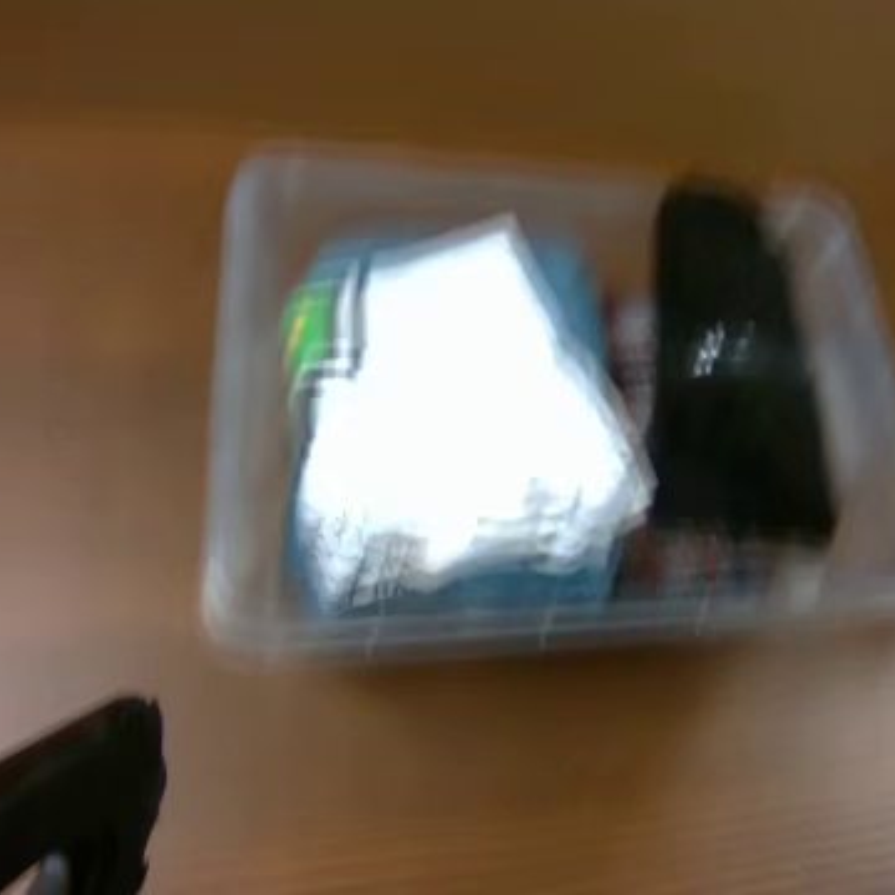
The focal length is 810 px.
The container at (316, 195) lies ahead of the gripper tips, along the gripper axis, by 409 millimetres.
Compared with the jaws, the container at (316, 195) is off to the left.
